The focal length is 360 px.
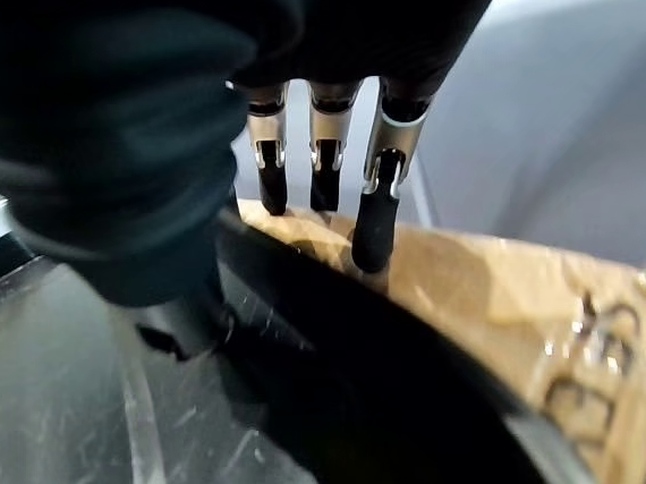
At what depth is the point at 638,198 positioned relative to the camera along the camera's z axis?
0.170m

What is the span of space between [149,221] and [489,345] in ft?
0.340

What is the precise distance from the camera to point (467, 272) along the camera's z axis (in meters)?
0.131

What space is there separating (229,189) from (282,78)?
0.033 meters

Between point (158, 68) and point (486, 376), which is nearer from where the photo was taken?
point (158, 68)

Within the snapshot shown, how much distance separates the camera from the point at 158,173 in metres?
0.057

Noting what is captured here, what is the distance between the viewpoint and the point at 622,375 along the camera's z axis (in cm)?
9.9

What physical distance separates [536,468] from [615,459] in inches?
1.06

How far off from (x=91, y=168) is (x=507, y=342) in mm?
117

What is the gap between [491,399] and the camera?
0.091 metres

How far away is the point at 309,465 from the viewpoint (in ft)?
0.313

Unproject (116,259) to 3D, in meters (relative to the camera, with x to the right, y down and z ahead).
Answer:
(-0.038, 0.003, 0.065)

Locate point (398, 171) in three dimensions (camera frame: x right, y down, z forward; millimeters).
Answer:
(26, -24, 124)

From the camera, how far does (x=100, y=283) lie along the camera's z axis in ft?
0.238

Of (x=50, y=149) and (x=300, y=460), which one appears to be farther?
(x=300, y=460)

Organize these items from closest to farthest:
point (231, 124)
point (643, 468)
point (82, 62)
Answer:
1. point (82, 62)
2. point (231, 124)
3. point (643, 468)

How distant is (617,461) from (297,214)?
5.06 inches

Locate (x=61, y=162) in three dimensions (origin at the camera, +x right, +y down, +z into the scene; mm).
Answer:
(-38, -11, 51)

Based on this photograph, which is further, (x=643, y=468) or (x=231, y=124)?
(x=643, y=468)

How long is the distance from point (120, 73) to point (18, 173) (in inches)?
0.89

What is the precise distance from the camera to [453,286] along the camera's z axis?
13.0 centimetres

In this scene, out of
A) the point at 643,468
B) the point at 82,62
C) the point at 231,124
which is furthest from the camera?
the point at 643,468

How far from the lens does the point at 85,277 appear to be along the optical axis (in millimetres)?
70
